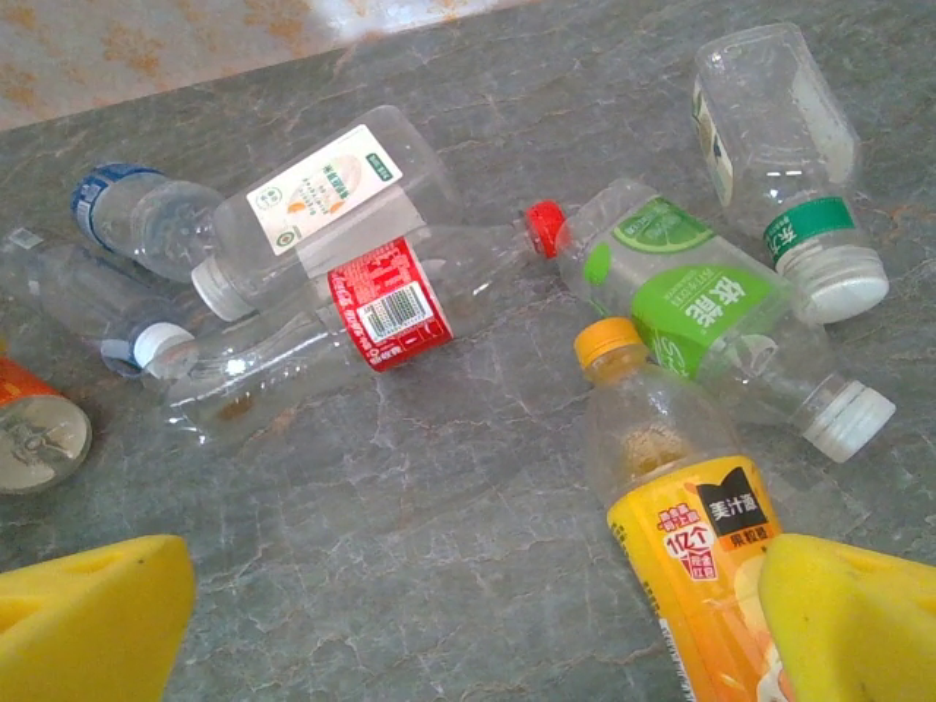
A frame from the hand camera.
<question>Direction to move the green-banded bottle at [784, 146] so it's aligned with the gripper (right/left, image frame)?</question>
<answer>Left</answer>
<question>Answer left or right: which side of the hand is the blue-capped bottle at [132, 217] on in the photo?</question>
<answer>Left</answer>
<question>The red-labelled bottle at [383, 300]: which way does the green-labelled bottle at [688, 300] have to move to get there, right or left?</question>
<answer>Left</answer>
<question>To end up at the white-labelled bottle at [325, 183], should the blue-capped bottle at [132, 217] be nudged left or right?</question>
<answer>Right</answer>
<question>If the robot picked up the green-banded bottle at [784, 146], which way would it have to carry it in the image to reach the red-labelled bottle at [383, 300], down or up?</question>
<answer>Down</answer>
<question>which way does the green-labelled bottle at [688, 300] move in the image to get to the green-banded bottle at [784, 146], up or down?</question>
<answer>Up</answer>
